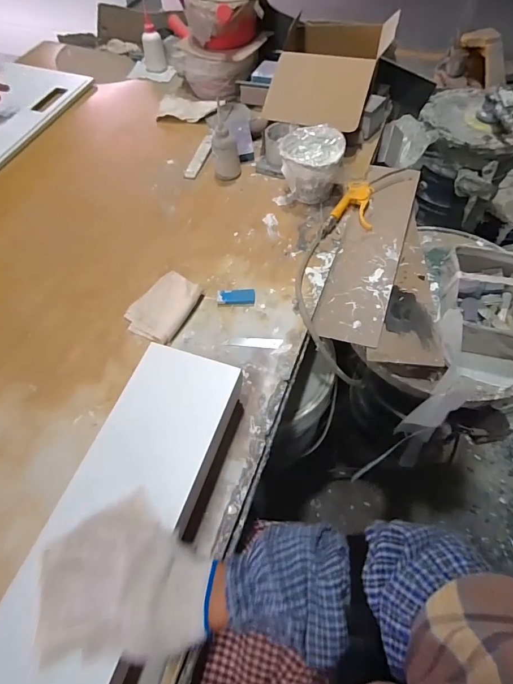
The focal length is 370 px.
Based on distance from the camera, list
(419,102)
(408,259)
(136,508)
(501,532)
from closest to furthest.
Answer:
(136,508) → (408,259) → (419,102) → (501,532)

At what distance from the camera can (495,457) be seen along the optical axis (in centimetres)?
132.6

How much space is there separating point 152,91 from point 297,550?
1.304m

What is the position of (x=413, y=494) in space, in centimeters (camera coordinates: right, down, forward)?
(50.6, 49.0, 121.4)

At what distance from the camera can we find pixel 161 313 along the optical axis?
670 mm

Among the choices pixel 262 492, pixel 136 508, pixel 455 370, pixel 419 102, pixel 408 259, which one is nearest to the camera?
pixel 136 508

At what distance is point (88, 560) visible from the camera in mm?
392

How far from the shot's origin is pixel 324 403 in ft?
2.624

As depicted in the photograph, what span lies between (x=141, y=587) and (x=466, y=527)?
1.221m

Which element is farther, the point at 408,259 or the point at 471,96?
the point at 471,96

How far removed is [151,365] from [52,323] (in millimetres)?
291

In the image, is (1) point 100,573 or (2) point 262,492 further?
(2) point 262,492

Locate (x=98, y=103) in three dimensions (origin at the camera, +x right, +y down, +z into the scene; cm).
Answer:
(-49.0, -73.9, 113.5)

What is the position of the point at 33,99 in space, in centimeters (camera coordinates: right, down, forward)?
(-63.5, -69.1, 104.2)

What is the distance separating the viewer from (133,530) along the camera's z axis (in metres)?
0.419

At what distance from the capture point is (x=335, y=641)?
320 millimetres

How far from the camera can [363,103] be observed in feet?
2.778

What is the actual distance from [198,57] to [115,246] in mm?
629

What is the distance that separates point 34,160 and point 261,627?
121.4 cm

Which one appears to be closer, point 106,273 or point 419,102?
point 106,273

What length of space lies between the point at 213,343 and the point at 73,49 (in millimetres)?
1335

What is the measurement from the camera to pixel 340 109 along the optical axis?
0.861 metres

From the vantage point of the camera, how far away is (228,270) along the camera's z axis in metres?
0.736
